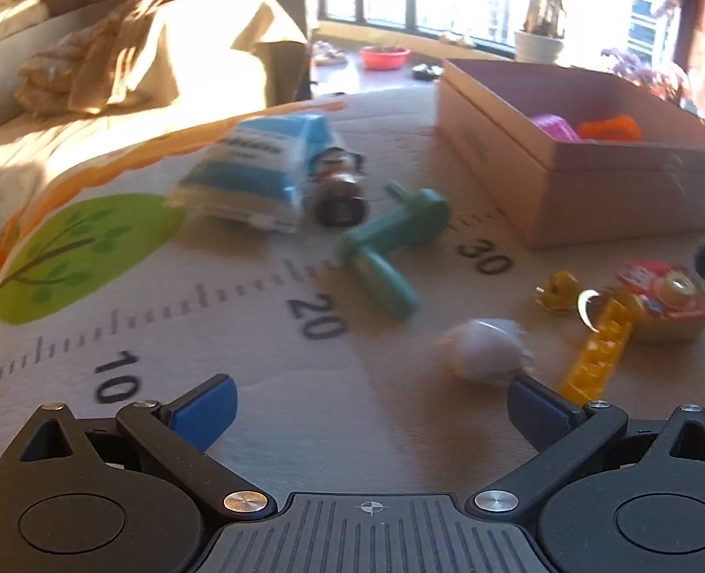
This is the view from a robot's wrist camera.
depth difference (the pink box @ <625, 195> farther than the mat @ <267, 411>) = 4.9 centimetres
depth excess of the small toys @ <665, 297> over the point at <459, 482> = 2.9 centimetres
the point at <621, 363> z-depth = 17.0 centimetres
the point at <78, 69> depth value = 77.0 centimetres
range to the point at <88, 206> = 30.0 centimetres
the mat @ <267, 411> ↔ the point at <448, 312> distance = 9.7 centimetres
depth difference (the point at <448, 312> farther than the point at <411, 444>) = 5.1 centimetres
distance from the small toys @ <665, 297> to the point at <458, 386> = 11.4 centimetres
